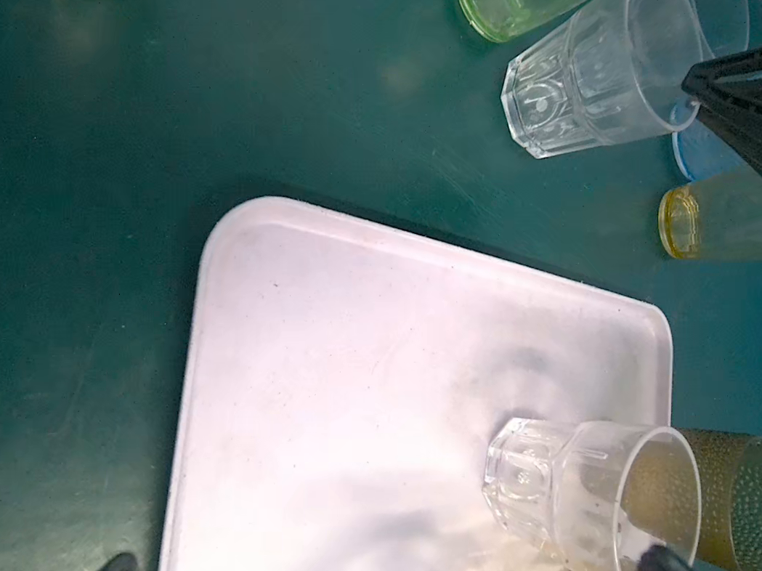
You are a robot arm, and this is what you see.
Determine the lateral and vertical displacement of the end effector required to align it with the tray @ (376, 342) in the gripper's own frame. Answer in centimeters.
left: 0.7, down: 5.6
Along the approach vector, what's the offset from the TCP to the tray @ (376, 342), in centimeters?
14.9
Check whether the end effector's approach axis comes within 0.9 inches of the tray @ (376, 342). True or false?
False.
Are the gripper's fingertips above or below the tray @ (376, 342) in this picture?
Below.
